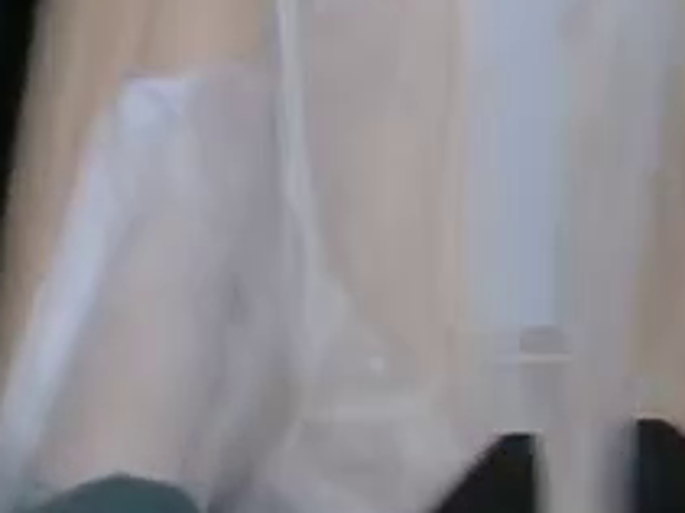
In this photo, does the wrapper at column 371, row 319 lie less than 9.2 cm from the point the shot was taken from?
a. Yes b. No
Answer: b.
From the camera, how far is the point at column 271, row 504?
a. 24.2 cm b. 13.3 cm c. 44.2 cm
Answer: a.
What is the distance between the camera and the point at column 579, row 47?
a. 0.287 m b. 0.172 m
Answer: b.
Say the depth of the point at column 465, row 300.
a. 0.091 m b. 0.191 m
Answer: b.
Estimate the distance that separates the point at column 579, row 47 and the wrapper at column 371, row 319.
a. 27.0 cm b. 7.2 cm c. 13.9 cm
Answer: b.
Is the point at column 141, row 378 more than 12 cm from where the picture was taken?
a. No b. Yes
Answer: b.
